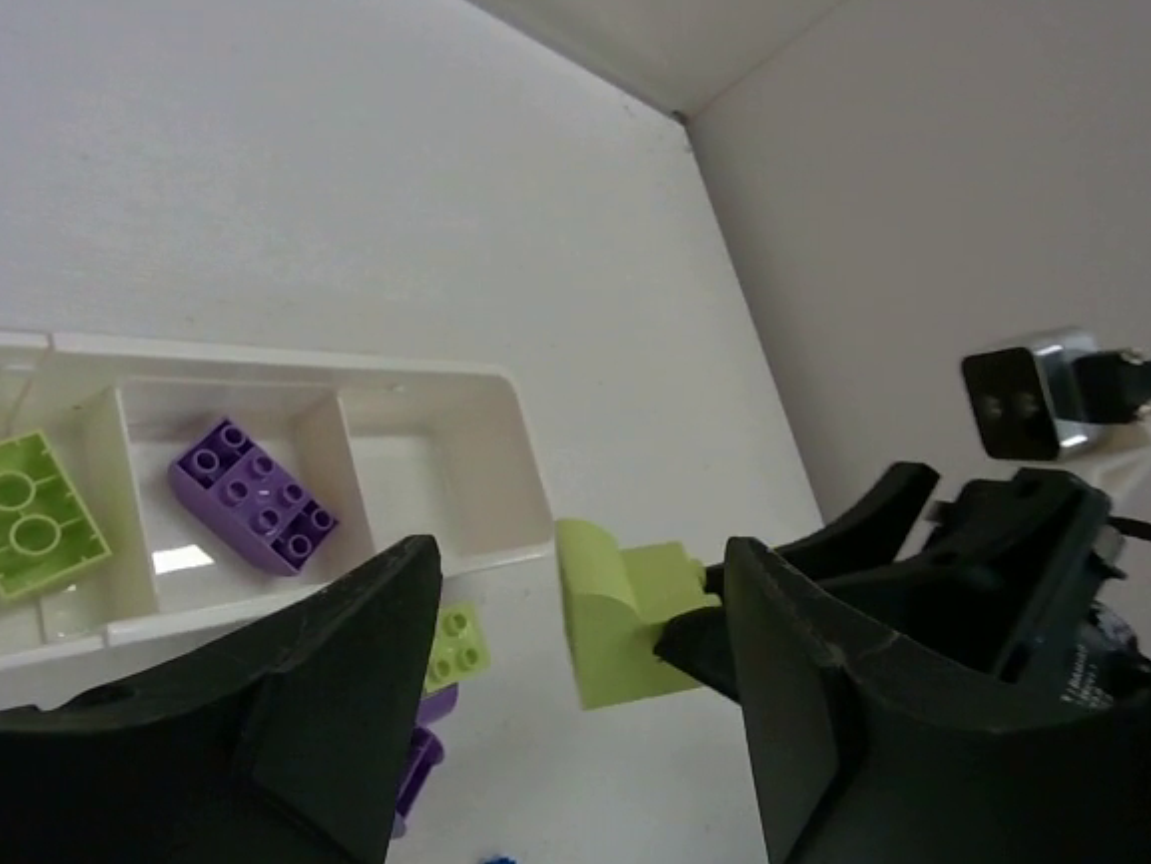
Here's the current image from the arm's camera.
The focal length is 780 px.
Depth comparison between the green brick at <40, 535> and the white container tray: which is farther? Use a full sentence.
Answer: In this photo, of the green brick at <40, 535> and the white container tray, the more distant one is the white container tray.
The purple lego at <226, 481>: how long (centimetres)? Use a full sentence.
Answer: Judging from the image, the purple lego at <226, 481> is about 6 cm long.
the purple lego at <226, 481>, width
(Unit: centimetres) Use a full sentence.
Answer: The purple lego at <226, 481> measures 4 cm across.
